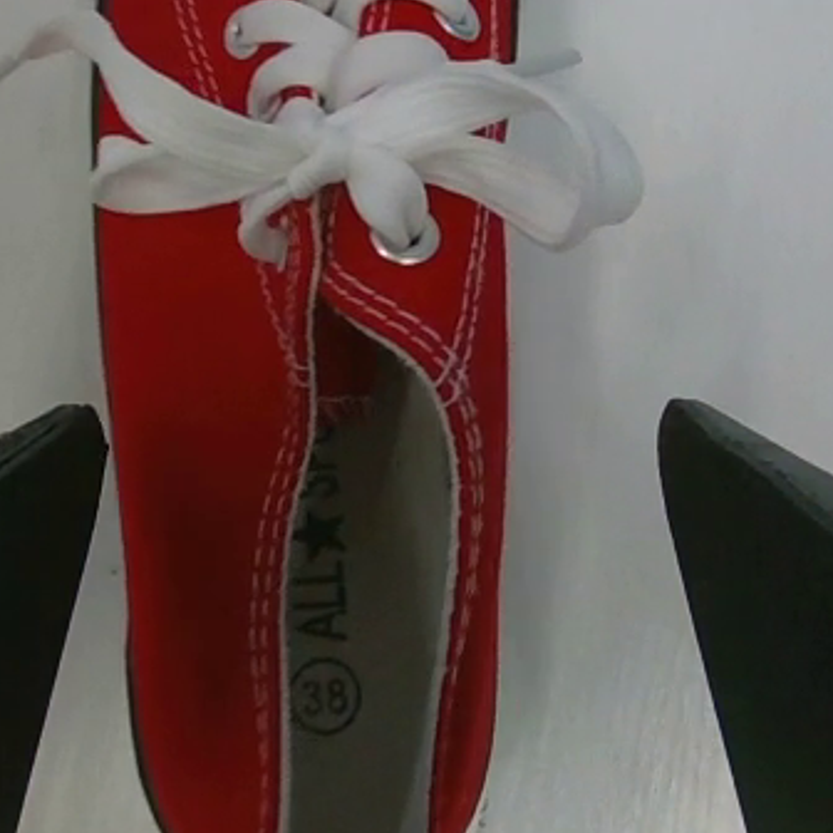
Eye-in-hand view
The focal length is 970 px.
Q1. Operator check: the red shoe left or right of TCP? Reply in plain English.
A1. From the hand's current position, the red shoe is to the left.

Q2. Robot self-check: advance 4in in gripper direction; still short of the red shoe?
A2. nope

